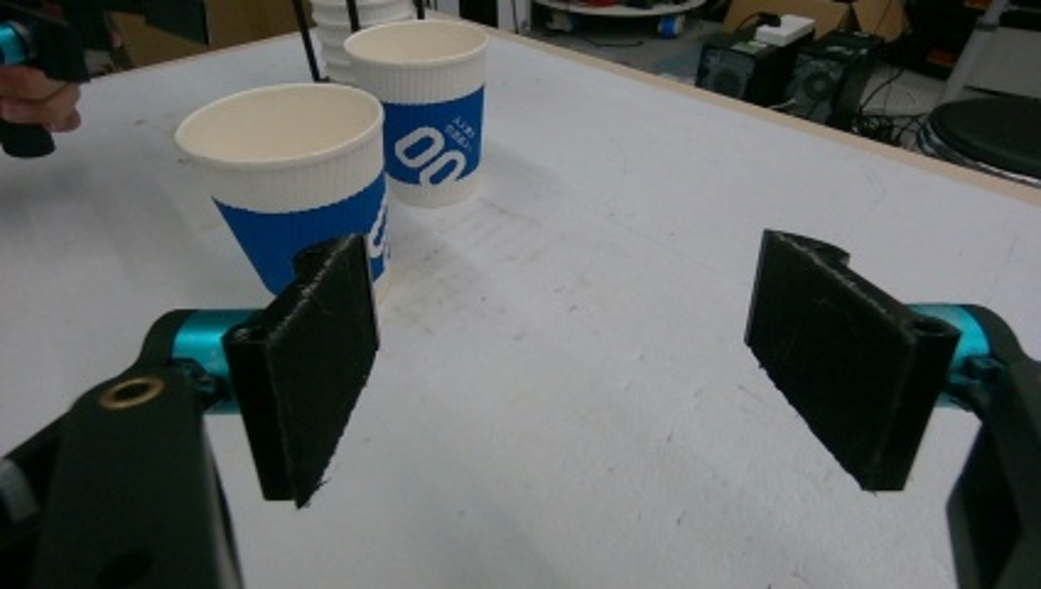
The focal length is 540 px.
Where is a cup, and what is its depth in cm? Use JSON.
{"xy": [281, 143], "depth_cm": 24.0}
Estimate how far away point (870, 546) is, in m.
0.176
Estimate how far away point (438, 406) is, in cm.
22.0
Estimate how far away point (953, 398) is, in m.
0.074
